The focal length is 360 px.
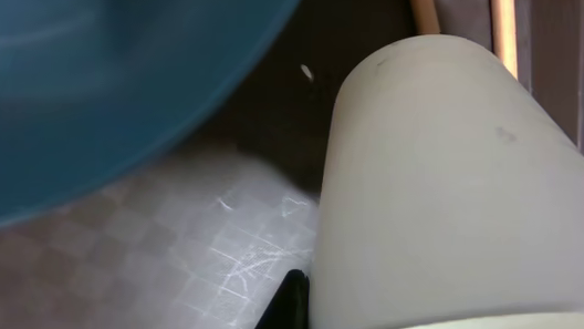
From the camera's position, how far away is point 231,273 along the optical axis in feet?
0.475

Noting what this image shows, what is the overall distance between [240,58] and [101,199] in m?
0.082

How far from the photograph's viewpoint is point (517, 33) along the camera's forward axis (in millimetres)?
139

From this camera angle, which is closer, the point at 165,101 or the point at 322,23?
the point at 165,101

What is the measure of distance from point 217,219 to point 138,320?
5.0 cm

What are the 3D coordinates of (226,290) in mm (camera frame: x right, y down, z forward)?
(-26, 51, 146)

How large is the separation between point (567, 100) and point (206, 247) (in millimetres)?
165

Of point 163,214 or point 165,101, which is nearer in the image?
point 165,101

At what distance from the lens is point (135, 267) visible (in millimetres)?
137

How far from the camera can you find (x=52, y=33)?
114mm

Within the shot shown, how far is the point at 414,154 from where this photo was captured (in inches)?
2.69

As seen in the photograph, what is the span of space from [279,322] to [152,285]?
0.092 meters

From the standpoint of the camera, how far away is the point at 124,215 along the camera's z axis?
132mm

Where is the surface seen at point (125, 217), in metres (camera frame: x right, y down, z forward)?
(-0.060, 0.019, 0.132)

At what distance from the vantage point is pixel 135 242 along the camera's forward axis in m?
0.135

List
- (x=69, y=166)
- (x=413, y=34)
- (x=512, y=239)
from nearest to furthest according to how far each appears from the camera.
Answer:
(x=512, y=239) → (x=69, y=166) → (x=413, y=34)

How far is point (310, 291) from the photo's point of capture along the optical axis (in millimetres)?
77

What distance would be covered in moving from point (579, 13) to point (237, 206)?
160 mm

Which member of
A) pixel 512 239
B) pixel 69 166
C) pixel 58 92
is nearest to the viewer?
pixel 512 239

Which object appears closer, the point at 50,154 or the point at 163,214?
the point at 50,154

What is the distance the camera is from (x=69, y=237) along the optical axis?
0.428ft

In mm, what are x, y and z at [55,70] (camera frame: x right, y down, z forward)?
(-72, -29, 113)

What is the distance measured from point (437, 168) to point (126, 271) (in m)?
0.121
